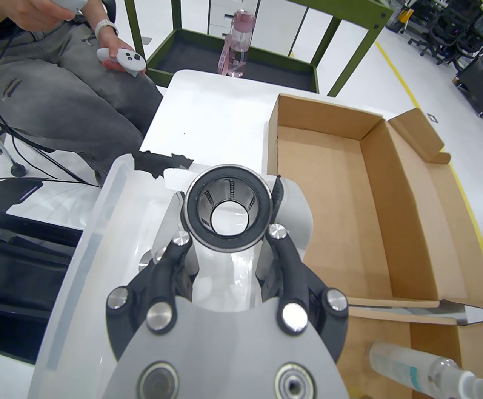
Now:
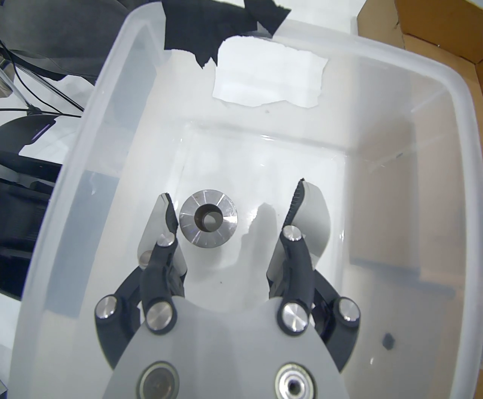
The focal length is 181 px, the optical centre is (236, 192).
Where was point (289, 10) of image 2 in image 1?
[192, 160]
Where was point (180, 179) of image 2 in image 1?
[144, 237]
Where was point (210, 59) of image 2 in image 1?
[159, 175]
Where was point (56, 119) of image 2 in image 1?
[43, 182]
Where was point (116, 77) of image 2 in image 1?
[108, 194]
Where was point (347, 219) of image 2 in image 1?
[256, 258]
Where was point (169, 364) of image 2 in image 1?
on the gripper
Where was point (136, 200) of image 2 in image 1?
[112, 253]
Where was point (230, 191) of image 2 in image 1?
hidden
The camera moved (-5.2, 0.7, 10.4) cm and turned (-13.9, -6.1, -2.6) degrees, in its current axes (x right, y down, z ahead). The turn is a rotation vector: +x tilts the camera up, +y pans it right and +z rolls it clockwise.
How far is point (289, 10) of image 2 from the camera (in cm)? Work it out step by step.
Match in image 1: (192, 160)
Lens distortion: too large to triangulate
Estimated depth ≈ 8.4 cm
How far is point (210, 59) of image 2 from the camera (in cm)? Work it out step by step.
Match in image 1: (159, 175)
Lens distortion: small
Corrected for the turn = (159, 175) rotated by (13.9, 6.1, 2.6) degrees = (179, 127)
Shift in y = 127 - 59 = 68 px
Pixels from centre = 127 - 192 = -65 px
Depth = (focal length · move down - pixels from centre · move ahead) / shift = (181 · 0.7 - (-65) · 10.4) / 68 = (126.7 - (-676)) / 68 = 802.7 / 68 = 11.8 cm
